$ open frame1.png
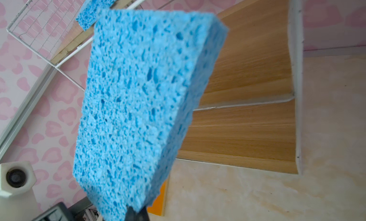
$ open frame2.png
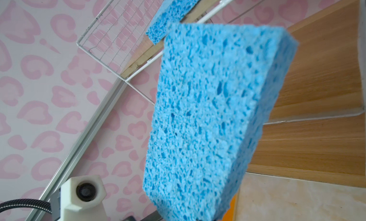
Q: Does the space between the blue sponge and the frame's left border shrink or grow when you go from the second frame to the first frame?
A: shrink
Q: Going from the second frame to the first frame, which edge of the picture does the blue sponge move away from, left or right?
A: right
